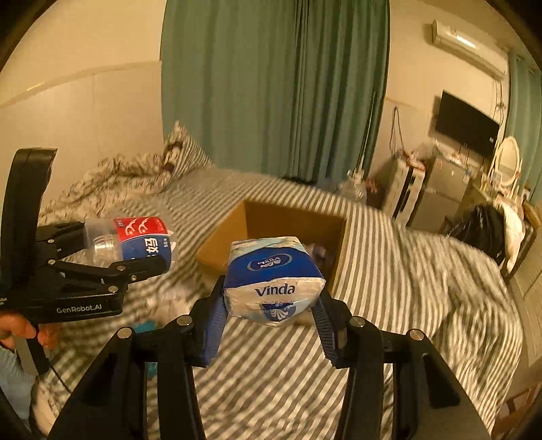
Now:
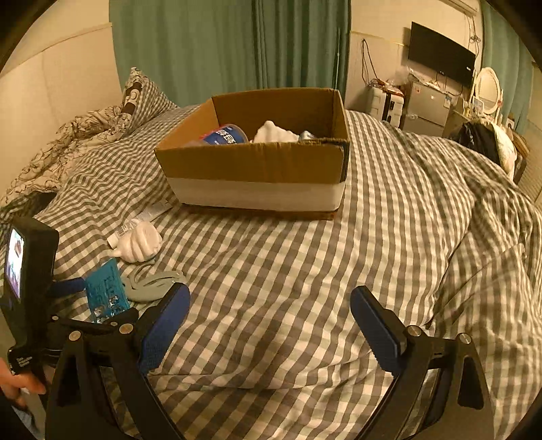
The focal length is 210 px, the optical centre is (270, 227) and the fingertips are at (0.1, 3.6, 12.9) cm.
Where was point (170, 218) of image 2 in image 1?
[198, 298]
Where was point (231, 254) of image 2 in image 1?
[240, 340]
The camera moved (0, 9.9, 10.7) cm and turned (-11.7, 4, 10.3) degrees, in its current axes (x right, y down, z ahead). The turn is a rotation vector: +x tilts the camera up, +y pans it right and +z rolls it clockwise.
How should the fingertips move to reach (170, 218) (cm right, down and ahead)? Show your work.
In image 1: (198, 298)
Lens distortion: too large to triangulate
Estimated depth ≈ 28.3 cm
Right of the camera ≈ -14.7 cm
Down from the camera ≈ -1.2 cm
Offset = (right, down, depth) - fingertips = (-14.7, -1.2, 28.3) - (0.1, 3.6, 12.9) = (-14.8, -4.8, 15.4) cm
Would closing now pinch that exact spot? no
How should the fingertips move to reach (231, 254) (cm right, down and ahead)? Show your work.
In image 1: (240, 340)
Lens distortion: too large to triangulate
Estimated depth ≈ 22.4 cm
Right of the camera ≈ -4.3 cm
Down from the camera ≈ 3.0 cm
Offset = (right, down, depth) - fingertips = (-4.3, 3.0, 22.4) - (0.1, 3.6, 12.9) = (-4.4, -0.6, 9.5) cm
Would closing now pinch that exact spot? no
